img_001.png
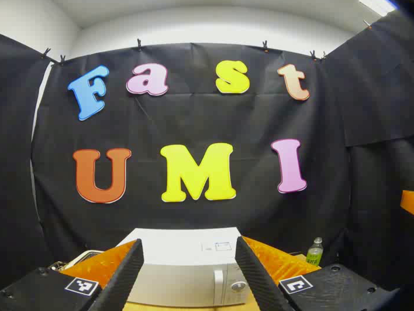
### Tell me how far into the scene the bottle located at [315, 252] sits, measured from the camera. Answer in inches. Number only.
19.1

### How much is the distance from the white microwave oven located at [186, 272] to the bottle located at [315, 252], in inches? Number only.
17.6

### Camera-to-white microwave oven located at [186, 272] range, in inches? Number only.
14.7

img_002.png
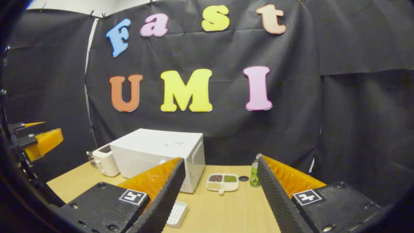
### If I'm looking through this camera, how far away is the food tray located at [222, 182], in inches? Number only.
27.7

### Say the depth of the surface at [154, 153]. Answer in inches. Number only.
23.4

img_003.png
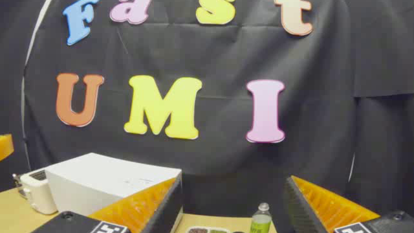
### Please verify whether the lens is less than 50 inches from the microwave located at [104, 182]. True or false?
True

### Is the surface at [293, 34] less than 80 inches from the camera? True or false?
True

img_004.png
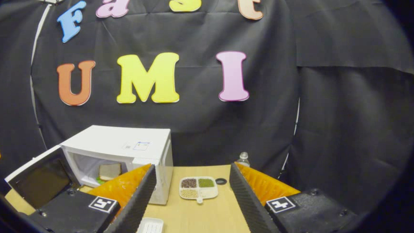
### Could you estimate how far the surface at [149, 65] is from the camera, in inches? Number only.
29.9

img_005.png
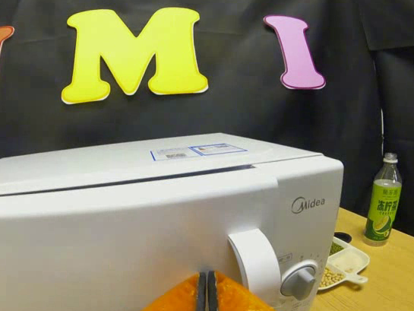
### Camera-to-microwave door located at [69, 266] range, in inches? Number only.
4.2

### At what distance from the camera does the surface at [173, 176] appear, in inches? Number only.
5.8

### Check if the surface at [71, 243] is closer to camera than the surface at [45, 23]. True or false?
True

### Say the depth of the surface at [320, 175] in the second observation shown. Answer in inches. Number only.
30.0

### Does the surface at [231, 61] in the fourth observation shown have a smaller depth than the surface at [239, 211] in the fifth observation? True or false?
False

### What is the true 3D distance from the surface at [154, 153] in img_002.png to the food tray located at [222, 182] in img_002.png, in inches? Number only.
14.7

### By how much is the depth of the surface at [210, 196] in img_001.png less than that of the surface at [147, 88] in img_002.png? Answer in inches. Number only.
8.2

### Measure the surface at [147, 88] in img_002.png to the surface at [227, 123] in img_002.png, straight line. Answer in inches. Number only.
25.0

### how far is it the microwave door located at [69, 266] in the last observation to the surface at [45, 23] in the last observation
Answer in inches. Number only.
24.2

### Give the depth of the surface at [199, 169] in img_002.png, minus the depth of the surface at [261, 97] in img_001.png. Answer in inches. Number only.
-5.8

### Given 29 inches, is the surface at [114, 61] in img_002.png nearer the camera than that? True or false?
False

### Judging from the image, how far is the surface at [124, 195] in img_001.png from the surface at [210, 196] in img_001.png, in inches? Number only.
15.3

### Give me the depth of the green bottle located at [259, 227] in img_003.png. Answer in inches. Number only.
21.1

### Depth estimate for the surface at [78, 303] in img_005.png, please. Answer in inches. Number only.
4.3

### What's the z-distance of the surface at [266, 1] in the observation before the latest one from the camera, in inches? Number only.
27.8

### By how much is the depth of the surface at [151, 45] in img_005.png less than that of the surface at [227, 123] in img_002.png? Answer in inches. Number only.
18.4

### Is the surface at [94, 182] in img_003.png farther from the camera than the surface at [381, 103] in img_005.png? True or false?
False

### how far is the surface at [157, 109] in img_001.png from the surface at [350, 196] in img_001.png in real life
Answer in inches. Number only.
44.7

